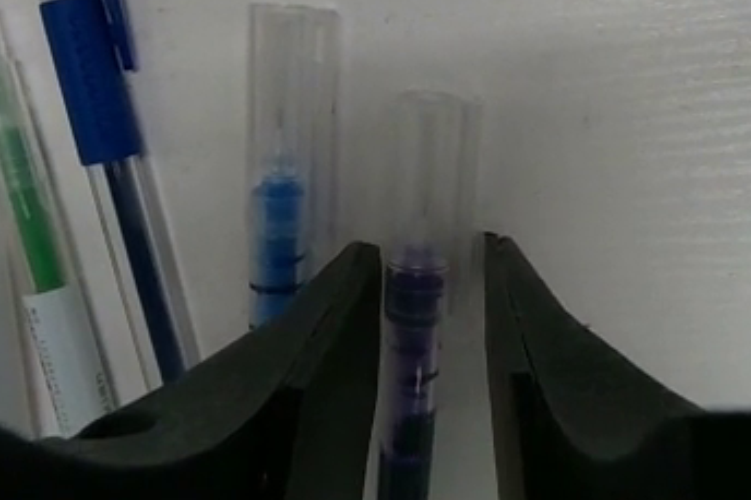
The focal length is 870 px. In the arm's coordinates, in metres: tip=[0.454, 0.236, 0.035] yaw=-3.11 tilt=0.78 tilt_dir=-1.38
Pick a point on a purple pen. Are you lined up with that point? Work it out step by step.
Purple pen: pixel (433, 164)
Going straight down, the gripper lands at: (437, 251)
Offset right in the image ≈ 0.000 m
Offset up in the image ≈ 0.016 m
Image right, in the arm's axes = (cos(yaw), sin(yaw)) = (cos(-3.11), sin(-3.11)) = (-1.000, -0.032)
Image up, in the arm's axes = (-sin(yaw), cos(yaw)) = (0.032, -1.000)
Move = offset right * image right + offset up * image up = 0.000 * (-1.000, -0.032) + 0.016 * (0.032, -1.000) = (0.001, -0.016) m
Goal = tip + move = (0.454, 0.236) + (0.001, -0.016) = (0.455, 0.220) m
Length of the move = sqrt(0.001^2 + (-0.016)^2) = 0.016 m
Lined up (within 0.02 m)? 0.016 < 0.02, so yes
